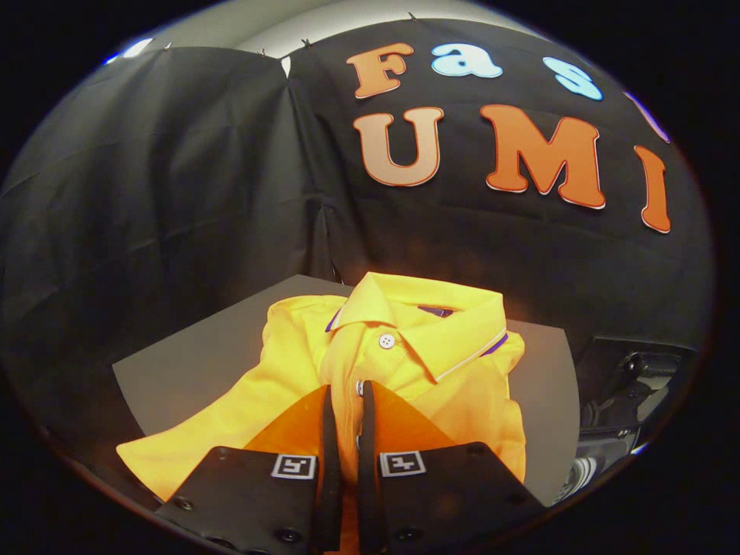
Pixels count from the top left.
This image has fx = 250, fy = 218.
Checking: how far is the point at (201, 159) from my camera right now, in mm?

507 mm

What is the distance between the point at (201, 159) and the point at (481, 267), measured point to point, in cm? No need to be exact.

93 cm

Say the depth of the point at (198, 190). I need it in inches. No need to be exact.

21 in

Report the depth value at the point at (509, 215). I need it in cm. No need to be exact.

62 cm

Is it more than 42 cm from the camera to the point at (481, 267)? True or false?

true

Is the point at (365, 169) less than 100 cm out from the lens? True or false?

true

